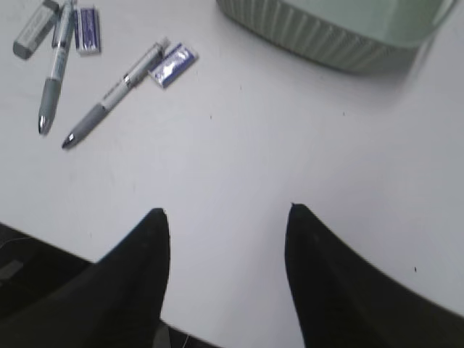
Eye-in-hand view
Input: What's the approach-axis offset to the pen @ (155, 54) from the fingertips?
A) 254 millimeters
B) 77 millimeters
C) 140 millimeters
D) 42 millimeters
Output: A) 254 millimeters
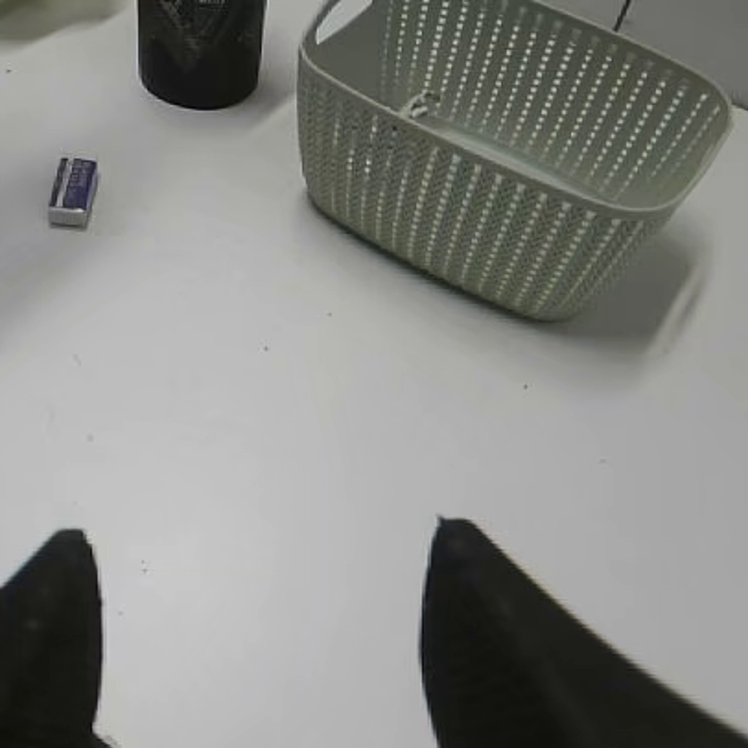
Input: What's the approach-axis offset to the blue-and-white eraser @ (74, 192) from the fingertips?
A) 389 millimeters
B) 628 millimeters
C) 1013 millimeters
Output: A) 389 millimeters
